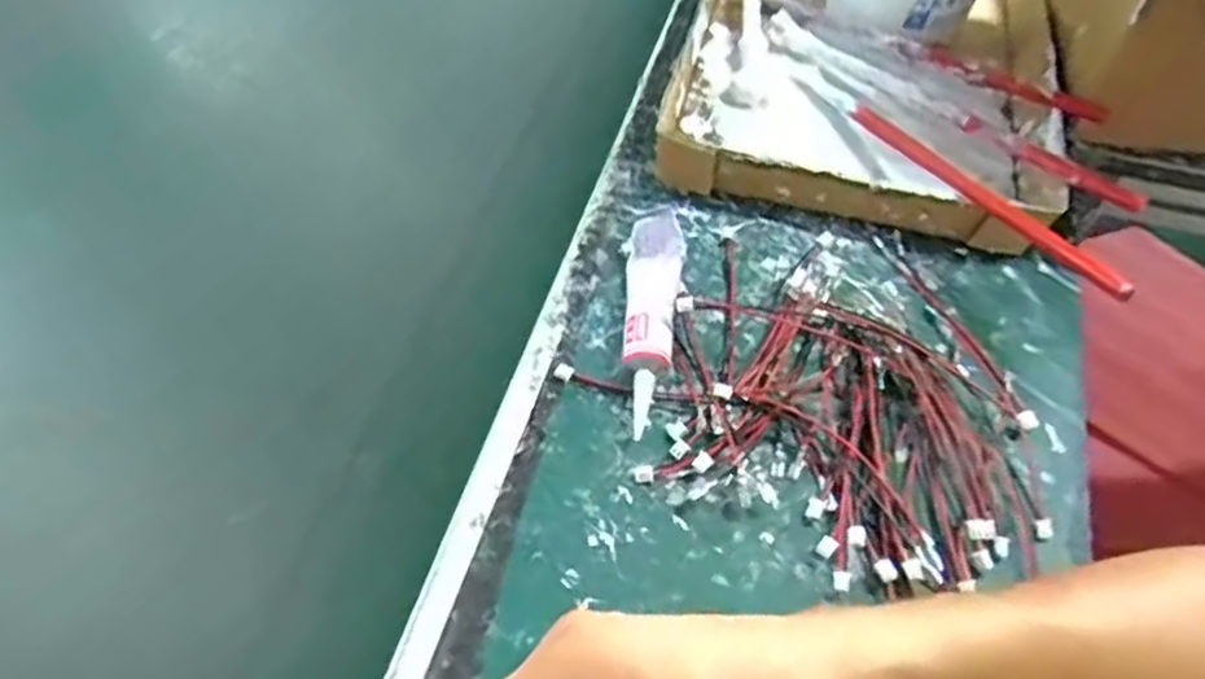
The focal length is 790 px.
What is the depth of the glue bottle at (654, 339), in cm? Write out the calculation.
Edge pixels: (665, 208), (635, 440)
Physical size ≈ 12.3 cm
Size in pixels = √((665 − 635)² + (440 − 208)²) = 234 px
Distance from the camera = focal length × physical size / size in pixels = 790 × 12.3 / 234 = 41.5 cm
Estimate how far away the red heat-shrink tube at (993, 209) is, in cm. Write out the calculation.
Edge pixels: (852, 111), (1132, 294)
Physical size ≈ 18.6 cm
Size in pixels = √((1132 − 852)² + (294 − 111)²) = 334 px
Distance from the camera = focal length × physical size / size in pixels = 790 × 18.6 / 334 = 44.0 cm
